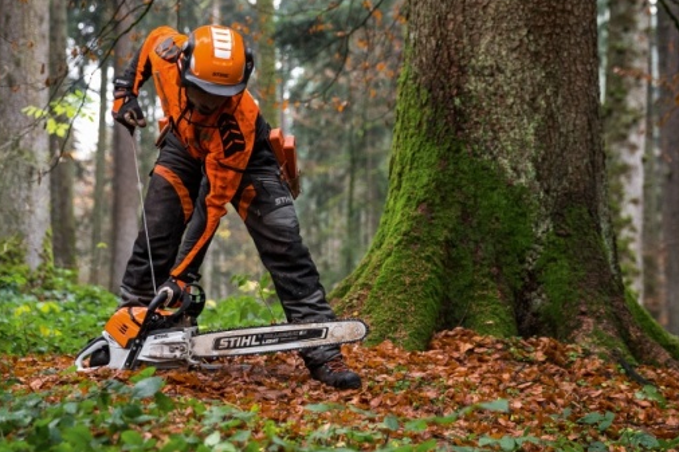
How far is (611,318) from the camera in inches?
240

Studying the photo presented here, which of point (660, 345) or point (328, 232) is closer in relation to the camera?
point (660, 345)

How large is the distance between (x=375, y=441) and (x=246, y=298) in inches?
172

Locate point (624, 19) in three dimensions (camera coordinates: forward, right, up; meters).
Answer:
(12.25, 4.21, 3.05)

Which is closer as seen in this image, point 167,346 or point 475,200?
point 167,346

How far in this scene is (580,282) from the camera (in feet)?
20.0

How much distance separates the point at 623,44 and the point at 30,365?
9.76m

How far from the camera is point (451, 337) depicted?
19.3ft

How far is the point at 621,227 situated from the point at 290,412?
29.1 feet

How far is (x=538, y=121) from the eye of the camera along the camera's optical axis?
6.20 m

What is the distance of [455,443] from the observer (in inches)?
163

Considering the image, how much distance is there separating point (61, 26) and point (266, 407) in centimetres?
1561

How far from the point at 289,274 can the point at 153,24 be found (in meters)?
23.2

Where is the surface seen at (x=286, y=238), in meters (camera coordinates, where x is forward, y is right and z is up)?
(5.02, -0.31, -0.07)

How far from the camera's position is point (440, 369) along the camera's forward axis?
5236 mm

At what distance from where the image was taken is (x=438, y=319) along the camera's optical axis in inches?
238

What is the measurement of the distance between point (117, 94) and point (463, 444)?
108 inches

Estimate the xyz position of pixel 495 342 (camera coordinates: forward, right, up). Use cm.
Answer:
(575, 106, -79)

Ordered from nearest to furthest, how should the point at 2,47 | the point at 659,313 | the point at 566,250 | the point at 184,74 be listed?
1. the point at 184,74
2. the point at 566,250
3. the point at 2,47
4. the point at 659,313

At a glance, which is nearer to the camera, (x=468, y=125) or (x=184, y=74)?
(x=184, y=74)

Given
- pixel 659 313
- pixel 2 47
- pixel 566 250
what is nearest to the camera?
pixel 566 250

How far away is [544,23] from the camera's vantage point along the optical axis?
624 cm

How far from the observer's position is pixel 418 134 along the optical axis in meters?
6.48
